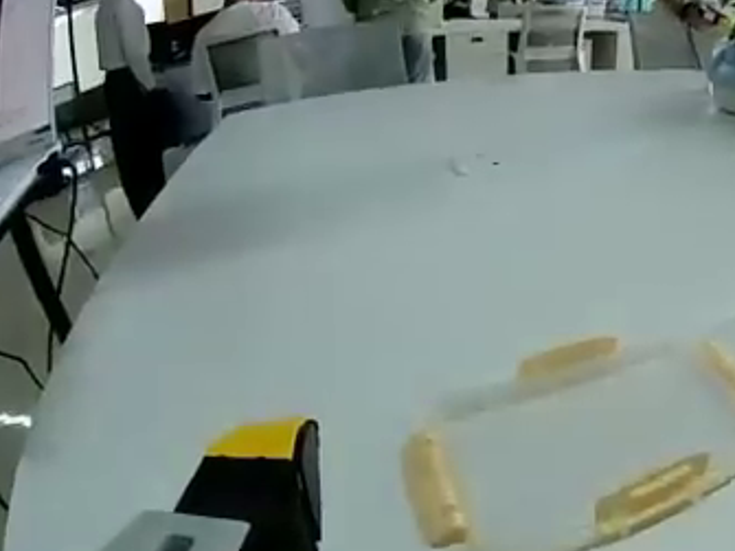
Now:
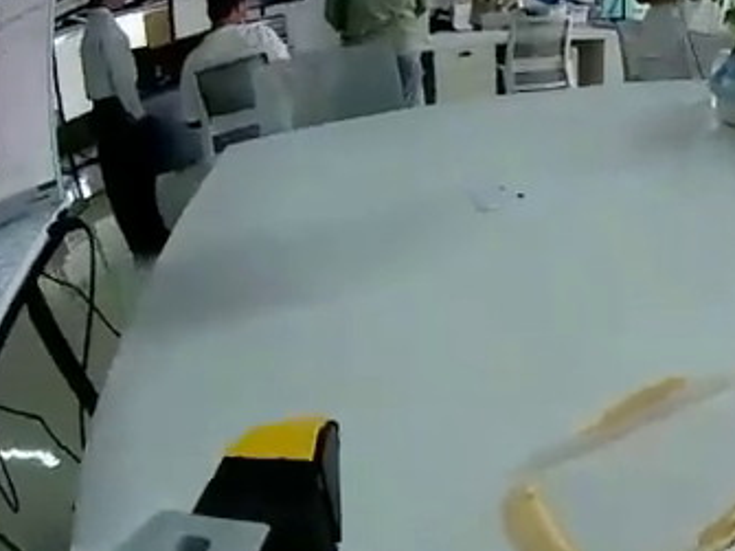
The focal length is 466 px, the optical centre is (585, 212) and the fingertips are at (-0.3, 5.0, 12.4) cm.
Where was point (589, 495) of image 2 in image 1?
[492, 450]
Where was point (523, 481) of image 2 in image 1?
[425, 427]
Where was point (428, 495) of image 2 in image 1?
[338, 434]
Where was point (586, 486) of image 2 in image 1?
[491, 440]
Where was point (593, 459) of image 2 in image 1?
[505, 414]
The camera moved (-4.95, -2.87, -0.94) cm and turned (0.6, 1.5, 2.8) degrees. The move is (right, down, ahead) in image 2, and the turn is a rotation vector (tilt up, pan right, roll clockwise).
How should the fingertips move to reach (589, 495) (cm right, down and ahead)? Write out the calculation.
In image 1: (492, 450)
Lens distortion: too large to triangulate
Estimated depth ≈ 23.0 cm
Right of the camera ≈ 0.2 cm
Down from the camera ≈ 16.1 cm
Offset = (right, down, depth) - fingertips = (0.2, 16.1, 23.0) - (-0.3, 5.0, 12.4) = (0.5, 11.1, 10.6) cm
If I closed now, would that point be between the fingertips? no
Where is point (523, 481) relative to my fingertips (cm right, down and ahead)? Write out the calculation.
In image 1: (425, 427)
Lens distortion: too large to triangulate
Estimated depth ≈ 23.7 cm
Right of the camera ≈ -3.6 cm
Down from the camera ≈ 15.7 cm
Offset = (right, down, depth) - fingertips = (-3.6, 15.7, 23.7) - (-0.3, 5.0, 12.4) = (-3.3, 10.7, 11.3) cm
If I closed now, would that point be between the fingertips? no
